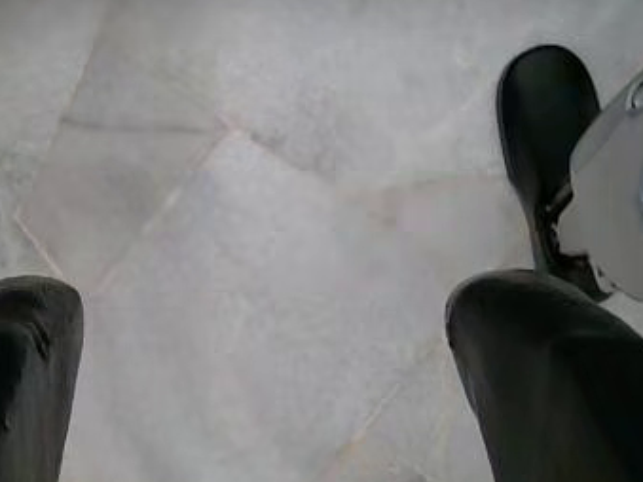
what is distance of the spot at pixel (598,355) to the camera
0.076 metres
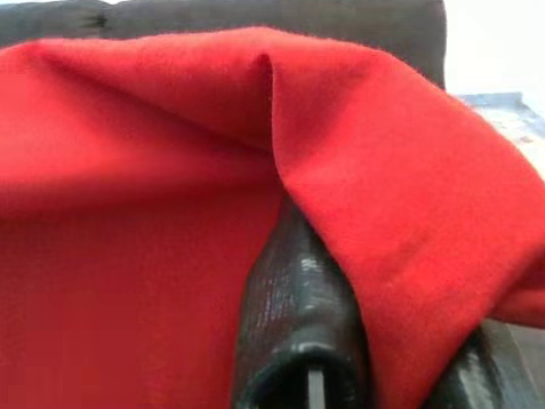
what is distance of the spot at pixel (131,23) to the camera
0.892 metres
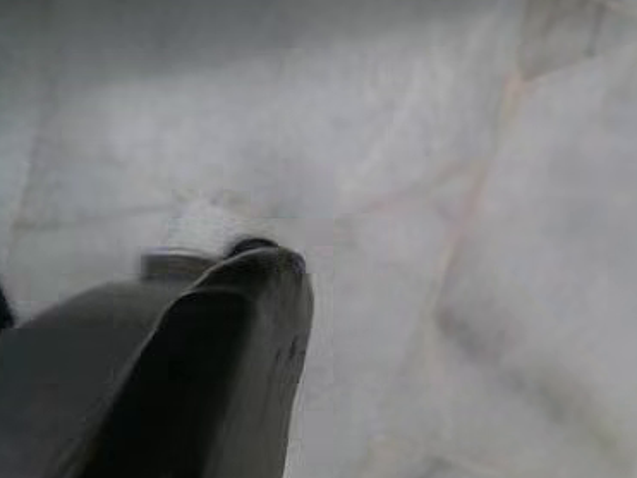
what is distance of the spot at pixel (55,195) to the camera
0.619 metres
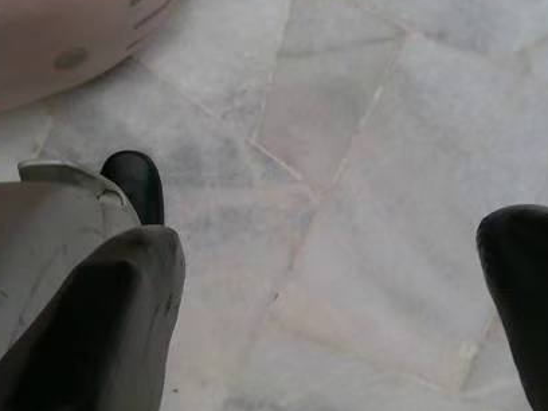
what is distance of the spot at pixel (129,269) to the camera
0.069 metres
